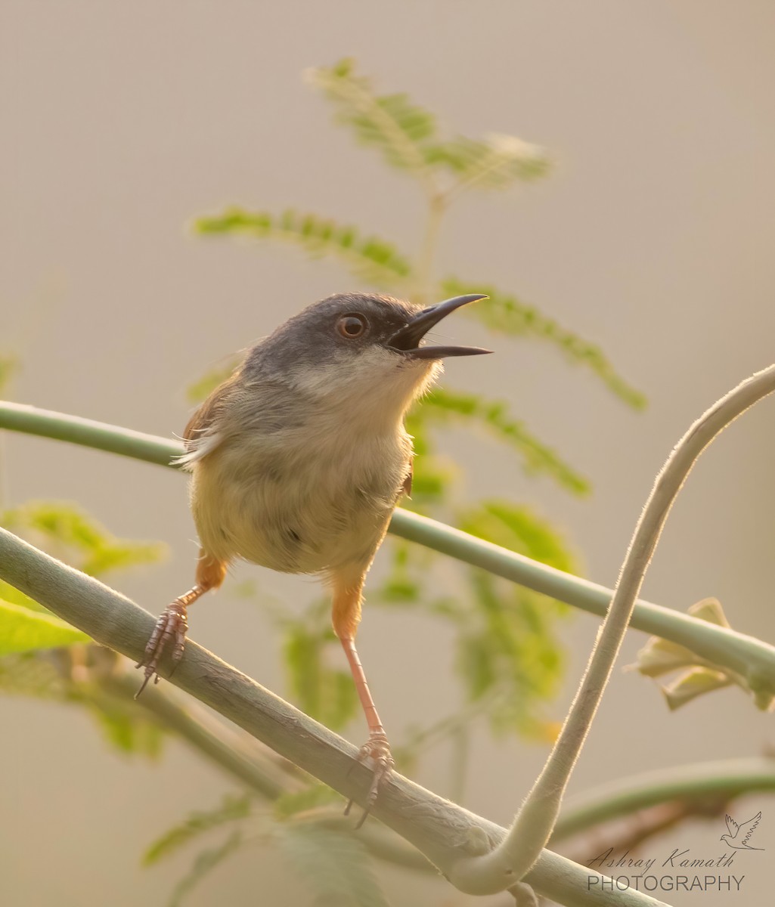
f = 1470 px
Question: Find the true width of the small bird at pixel (311, 463). Give it in millimeters. A rough figure will do. Format: JSON
Answer: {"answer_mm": 33}

Question: How far into the scene is the small bird at pixel (311, 463), counting from the camera (millimeters)? A rough figure will do. Format: JSON
Answer: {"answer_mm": 209}

